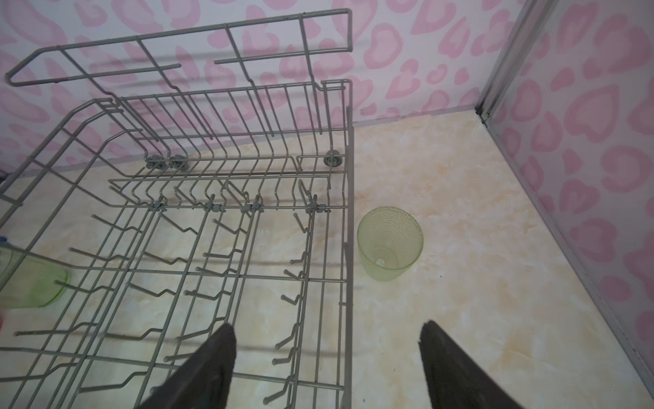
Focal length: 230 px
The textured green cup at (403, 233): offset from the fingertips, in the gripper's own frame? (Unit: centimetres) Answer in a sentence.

Shift 10.8 centimetres right, 8.3 centimetres down and 19.8 centimetres forward.

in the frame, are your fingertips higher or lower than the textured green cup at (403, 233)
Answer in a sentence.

In the frame, the fingertips appear lower than the textured green cup at (403, 233).

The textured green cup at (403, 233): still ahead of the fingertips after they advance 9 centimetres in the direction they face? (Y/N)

Y

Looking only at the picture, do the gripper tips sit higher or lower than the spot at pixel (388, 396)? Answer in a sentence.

The gripper tips are higher in the picture.

